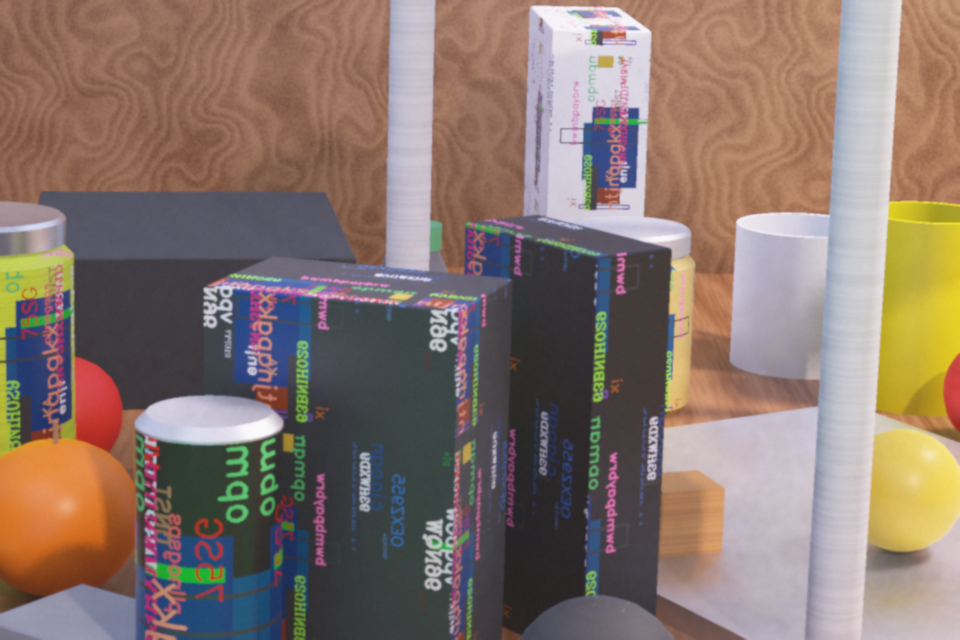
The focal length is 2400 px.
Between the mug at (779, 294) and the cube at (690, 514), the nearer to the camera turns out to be the cube.
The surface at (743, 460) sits 1265 millimeters from the camera.
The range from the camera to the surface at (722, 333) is 1611 millimeters.
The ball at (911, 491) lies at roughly 1089 millimeters from the camera.
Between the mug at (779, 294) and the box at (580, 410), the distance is 528 millimeters.
